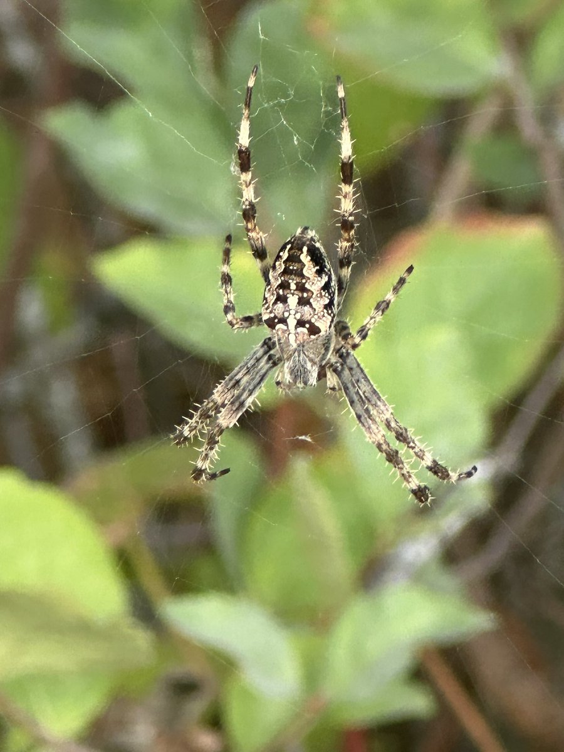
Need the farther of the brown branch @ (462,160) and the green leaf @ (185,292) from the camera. the brown branch
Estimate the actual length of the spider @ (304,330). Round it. roughly 4 centimetres
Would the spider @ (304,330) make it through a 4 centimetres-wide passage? yes
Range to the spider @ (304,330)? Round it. roughly 10 centimetres
